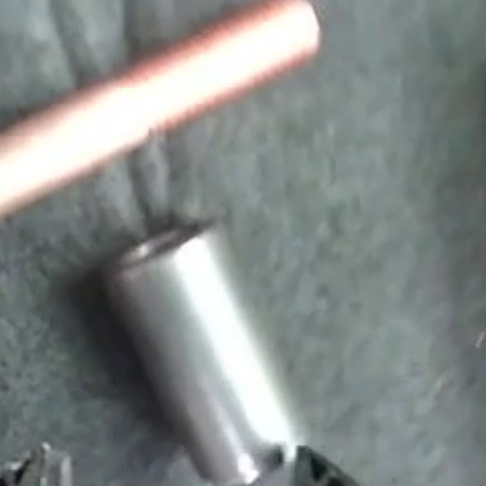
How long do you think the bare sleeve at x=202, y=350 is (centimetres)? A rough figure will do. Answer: approx. 4 cm
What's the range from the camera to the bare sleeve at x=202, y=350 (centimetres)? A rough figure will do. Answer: approx. 12 cm
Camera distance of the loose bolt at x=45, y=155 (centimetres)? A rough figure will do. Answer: approx. 11 cm
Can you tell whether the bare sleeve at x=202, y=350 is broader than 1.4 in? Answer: nope
